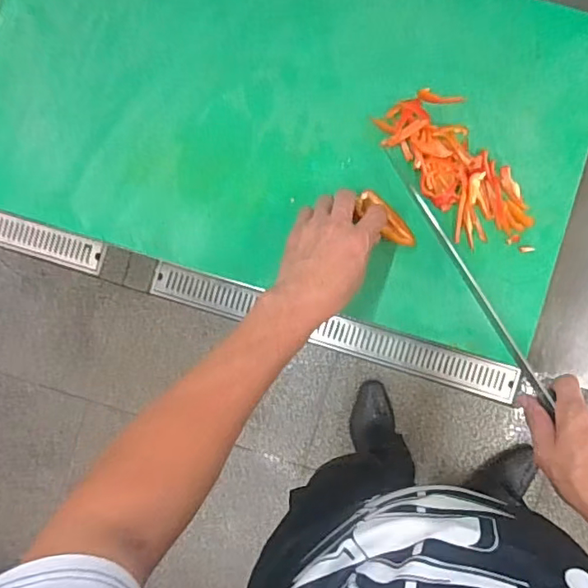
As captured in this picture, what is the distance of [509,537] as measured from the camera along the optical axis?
0.330m

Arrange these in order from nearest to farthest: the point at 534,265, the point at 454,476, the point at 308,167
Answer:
the point at 534,265
the point at 308,167
the point at 454,476

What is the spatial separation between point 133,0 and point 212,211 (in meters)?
0.258

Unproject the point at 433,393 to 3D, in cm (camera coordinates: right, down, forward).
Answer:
(34.9, 24.6, 130.1)

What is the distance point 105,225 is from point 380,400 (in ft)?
2.774

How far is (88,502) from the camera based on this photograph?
1.234ft

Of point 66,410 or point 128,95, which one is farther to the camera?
point 66,410

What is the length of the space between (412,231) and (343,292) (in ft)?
0.442

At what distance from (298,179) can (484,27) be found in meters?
0.262

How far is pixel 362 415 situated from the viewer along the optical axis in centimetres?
130.7

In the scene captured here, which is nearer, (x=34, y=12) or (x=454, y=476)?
(x=34, y=12)

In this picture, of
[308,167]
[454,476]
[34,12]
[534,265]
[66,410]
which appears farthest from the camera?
[66,410]

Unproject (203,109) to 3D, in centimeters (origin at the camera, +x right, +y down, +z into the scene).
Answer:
(-9.7, -20.5, 64.2)

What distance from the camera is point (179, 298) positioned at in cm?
143.3

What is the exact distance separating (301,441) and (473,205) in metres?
0.926

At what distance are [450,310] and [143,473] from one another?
0.352 meters

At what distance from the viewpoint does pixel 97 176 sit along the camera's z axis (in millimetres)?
658

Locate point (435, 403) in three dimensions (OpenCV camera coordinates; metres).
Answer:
(0.353, 0.271, 1.300)

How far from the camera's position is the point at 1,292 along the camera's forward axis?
1.527 metres

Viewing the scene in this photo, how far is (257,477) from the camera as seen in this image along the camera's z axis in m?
1.384

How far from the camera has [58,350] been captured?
1.494 meters

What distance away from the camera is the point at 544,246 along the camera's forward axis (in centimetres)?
56.0

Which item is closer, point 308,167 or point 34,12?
point 308,167
